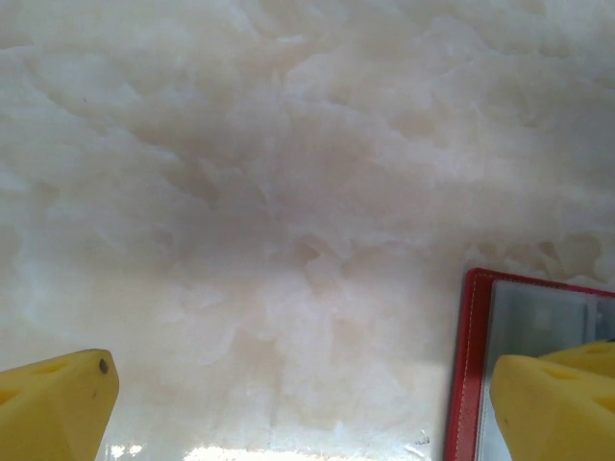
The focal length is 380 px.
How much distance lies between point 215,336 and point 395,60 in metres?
0.168

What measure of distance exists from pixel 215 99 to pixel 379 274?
0.117 metres

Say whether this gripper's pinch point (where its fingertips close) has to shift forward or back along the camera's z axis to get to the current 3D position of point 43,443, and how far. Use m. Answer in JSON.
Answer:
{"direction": "back", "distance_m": 0.024}

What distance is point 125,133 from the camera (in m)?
0.175

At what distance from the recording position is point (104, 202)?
0.171 meters

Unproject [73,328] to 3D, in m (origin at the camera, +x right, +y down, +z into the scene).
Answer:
(-0.100, 0.042, 0.165)

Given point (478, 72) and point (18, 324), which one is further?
point (478, 72)

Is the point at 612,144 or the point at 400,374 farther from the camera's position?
the point at 612,144

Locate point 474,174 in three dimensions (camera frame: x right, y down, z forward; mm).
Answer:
(92, -32, 201)

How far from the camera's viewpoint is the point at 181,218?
176 mm

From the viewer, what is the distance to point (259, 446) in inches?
6.82

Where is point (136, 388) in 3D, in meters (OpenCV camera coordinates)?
(-0.073, 0.069, 0.167)

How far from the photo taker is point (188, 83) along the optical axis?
0.595 feet

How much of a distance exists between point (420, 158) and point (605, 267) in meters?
0.123

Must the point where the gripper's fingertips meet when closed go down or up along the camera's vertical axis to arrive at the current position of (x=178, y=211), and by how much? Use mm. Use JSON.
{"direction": "up", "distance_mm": 45}

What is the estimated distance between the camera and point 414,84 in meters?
0.200

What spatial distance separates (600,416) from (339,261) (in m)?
0.128

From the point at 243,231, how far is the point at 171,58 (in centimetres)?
9.1

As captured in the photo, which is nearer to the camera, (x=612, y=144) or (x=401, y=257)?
(x=401, y=257)

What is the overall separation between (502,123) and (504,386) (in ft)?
0.536

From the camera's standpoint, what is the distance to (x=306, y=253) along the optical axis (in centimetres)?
18.4

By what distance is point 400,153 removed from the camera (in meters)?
0.195

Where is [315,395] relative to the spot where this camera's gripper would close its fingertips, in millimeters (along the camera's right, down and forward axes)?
(6, 42, 85)

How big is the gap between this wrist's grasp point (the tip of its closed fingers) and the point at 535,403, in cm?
5.1

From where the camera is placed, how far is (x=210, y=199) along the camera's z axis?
17.9 centimetres
